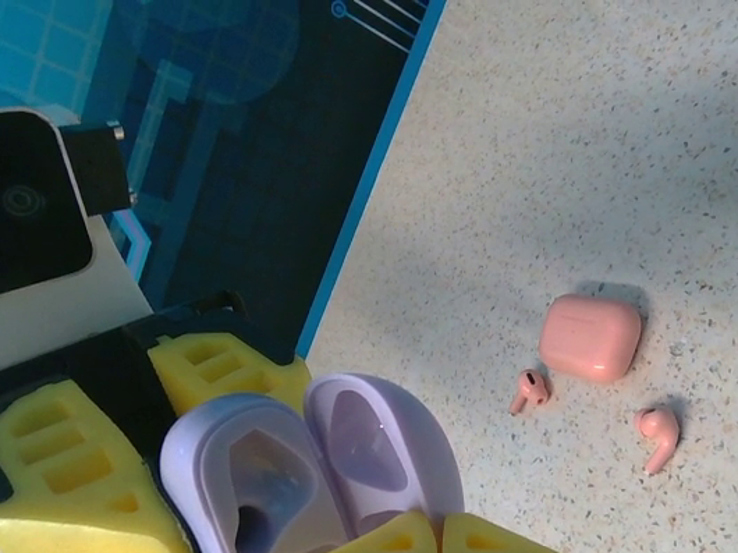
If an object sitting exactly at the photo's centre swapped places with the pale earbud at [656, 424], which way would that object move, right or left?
Right
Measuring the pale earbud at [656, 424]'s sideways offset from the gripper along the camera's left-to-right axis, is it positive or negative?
Positive
